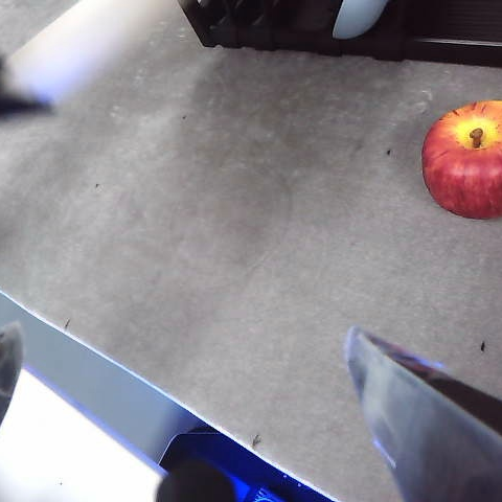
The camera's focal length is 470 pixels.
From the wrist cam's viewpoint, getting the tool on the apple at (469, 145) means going up.
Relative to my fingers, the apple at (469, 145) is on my right.
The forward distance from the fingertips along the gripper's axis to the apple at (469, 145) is 18 cm.
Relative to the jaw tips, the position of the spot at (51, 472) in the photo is lower.
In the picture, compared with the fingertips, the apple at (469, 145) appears higher.
